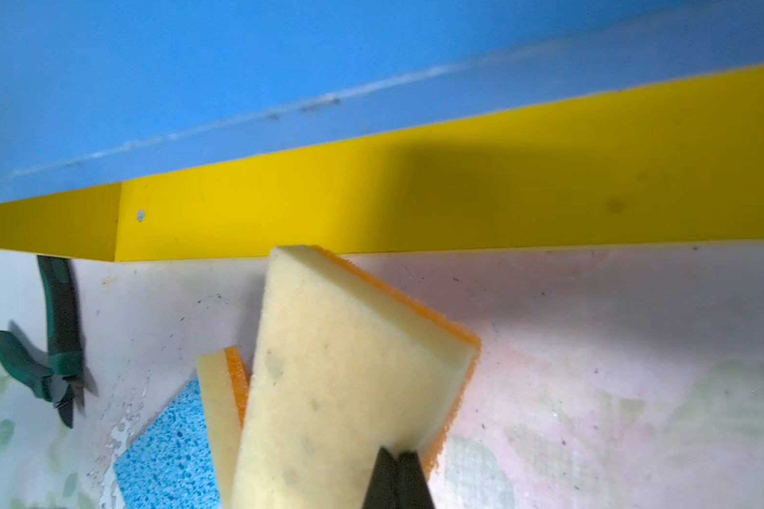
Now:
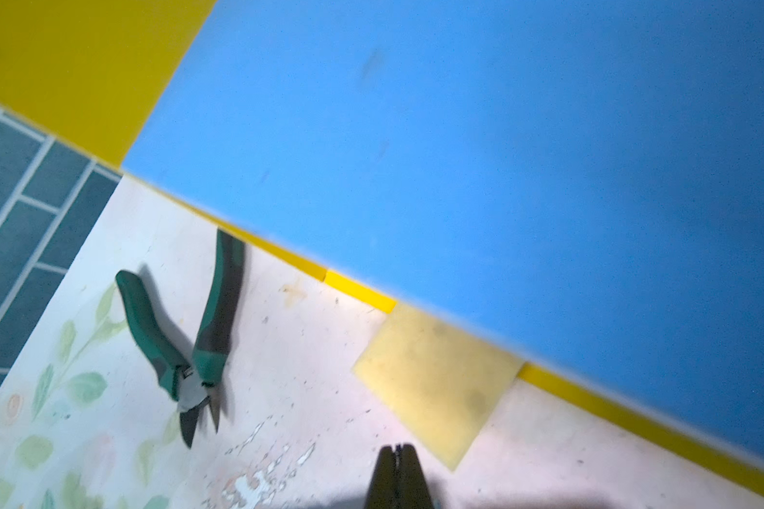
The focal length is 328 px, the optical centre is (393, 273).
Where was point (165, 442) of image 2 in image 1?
[62, 436]
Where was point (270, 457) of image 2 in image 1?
[126, 404]
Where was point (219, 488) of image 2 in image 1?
[103, 444]
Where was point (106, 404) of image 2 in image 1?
[19, 437]
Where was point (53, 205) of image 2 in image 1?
out of view
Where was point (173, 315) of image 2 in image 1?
[41, 346]
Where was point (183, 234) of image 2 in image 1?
[29, 282]
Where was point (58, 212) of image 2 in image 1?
out of view
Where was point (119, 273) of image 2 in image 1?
out of view
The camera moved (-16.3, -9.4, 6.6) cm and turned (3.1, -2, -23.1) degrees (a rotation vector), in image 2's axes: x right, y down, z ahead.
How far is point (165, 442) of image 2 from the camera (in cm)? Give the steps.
In image 1: (62, 436)
Lens distortion: small, but non-square pixels can throw off triangulation
Depth: about 25.3 cm
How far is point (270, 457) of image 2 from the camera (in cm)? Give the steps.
In image 1: (126, 404)
Lens distortion: small, but non-square pixels can throw off triangulation
Depth: about 22.0 cm
